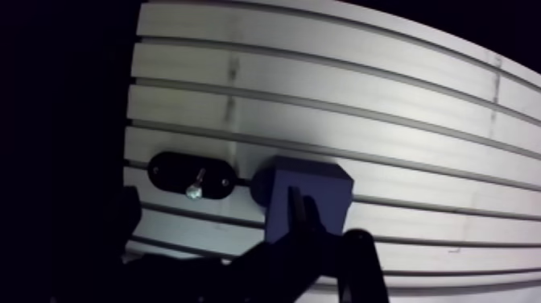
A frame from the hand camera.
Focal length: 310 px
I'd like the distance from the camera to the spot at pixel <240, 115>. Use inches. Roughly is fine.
13 in

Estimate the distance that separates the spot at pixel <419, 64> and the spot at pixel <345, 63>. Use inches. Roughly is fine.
4 in

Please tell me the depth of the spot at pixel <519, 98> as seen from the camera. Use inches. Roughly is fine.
13 in

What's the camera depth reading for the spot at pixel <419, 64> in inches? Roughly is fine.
13 in

